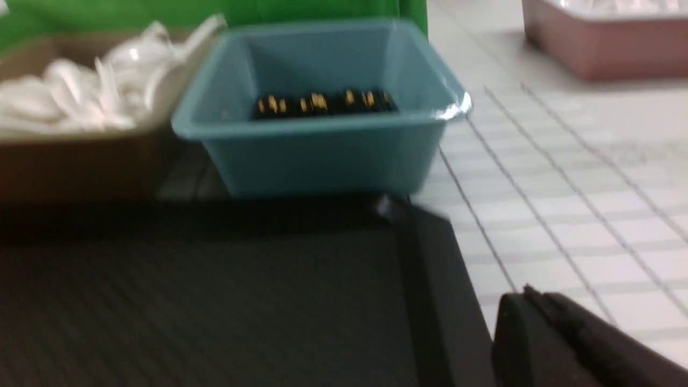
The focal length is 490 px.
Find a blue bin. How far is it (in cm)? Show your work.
Pixel: (323, 144)
Edge pixels: (176, 110), (471, 106)
Size in pixels = √((471 - 176)² + (110 - 106)²) = 295 px
Actual size ≈ 23.1 cm
Depth = focal length × actual size / size in pixels = 490 × 23.1 / 295 = 38.4 cm
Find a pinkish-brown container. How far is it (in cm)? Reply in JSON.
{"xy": [602, 37], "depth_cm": 62.2}
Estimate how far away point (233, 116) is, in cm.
51.0
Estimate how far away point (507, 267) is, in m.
0.37
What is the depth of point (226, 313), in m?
0.33
